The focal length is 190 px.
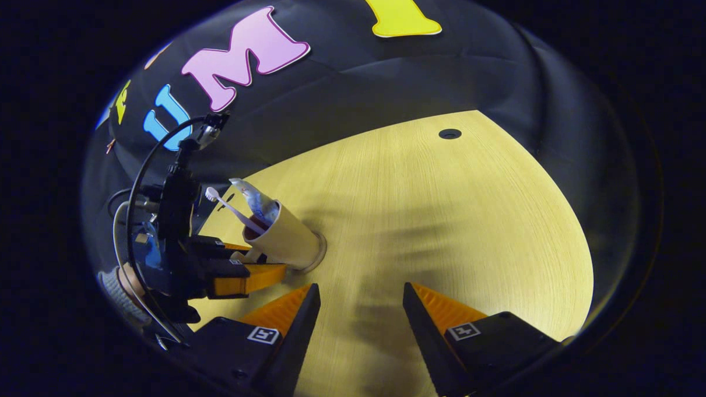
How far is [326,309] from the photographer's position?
20.5 centimetres

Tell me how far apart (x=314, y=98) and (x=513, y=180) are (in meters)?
0.500

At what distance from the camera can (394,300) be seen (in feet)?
0.610

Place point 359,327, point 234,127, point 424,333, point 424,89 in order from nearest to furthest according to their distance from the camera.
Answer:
point 424,333 → point 359,327 → point 424,89 → point 234,127

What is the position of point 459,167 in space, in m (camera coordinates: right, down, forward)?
(0.185, -0.063, 0.284)

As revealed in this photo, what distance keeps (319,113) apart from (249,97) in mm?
221

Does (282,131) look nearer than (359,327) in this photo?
No

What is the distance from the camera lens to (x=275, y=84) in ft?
1.246

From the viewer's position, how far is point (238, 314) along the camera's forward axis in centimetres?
23.9

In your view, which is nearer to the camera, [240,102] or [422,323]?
[422,323]

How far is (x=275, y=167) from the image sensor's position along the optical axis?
2.158 feet

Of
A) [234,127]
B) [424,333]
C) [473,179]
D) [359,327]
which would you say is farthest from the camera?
[234,127]

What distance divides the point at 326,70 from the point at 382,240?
452 mm

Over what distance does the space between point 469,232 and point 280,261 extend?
264 mm

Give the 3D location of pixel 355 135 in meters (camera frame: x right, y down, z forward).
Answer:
(0.008, -0.223, 0.555)

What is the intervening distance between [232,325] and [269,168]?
28.12 inches

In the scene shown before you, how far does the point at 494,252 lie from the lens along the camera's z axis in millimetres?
166

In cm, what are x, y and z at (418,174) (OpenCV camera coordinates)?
(11.5, -5.0, 31.5)

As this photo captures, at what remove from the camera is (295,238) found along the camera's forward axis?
9.78 inches

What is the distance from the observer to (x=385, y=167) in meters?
0.372

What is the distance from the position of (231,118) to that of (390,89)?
48.8 cm

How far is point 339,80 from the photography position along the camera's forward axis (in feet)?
1.257
